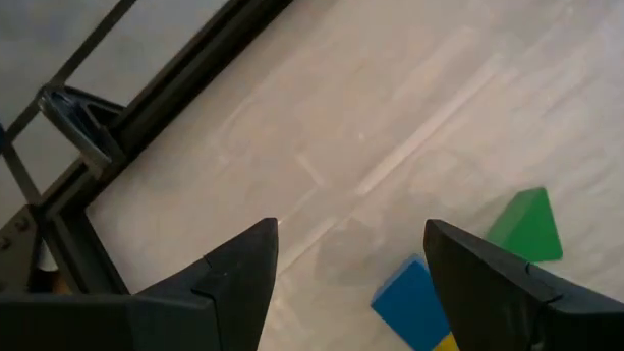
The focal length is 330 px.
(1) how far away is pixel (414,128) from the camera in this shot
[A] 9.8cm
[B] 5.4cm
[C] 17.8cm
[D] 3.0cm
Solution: C
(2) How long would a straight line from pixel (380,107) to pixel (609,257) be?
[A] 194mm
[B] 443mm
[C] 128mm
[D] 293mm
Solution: C
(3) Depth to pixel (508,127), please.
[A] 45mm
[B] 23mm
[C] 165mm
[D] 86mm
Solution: C
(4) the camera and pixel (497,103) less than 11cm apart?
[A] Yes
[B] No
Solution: B
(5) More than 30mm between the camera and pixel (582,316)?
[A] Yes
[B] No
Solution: A
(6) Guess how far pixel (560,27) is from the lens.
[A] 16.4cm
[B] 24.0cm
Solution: A
